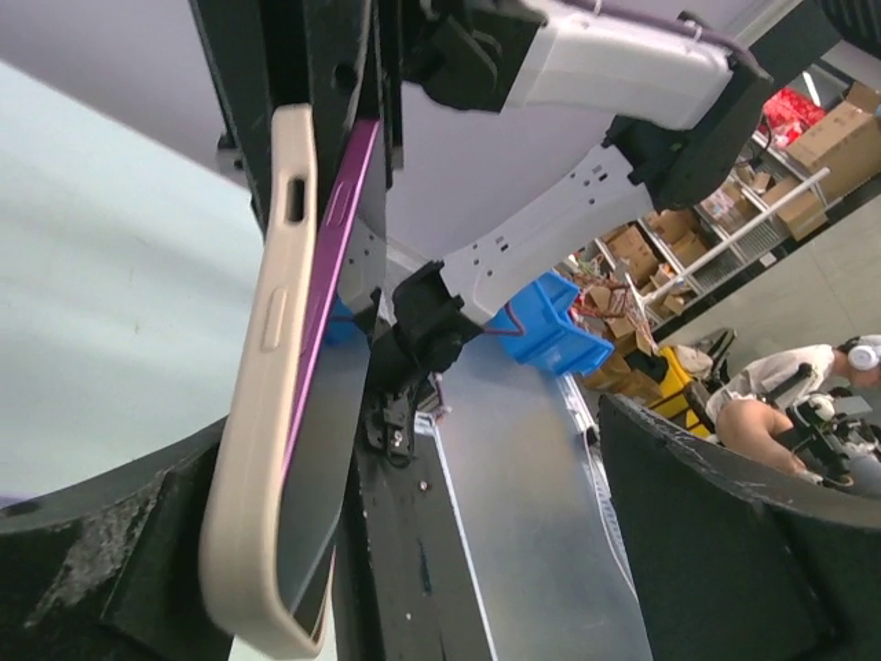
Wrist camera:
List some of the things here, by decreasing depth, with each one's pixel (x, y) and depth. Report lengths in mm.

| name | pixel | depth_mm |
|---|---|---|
| cardboard box | [676, 303] | 4228 |
| cardboard box | [688, 248] | 4164 |
| metal shelving rack | [759, 244] | 3938 |
| cardboard box | [804, 214] | 3786 |
| yellow plastic crate | [672, 404] | 3530 |
| cardboard box | [847, 142] | 3506 |

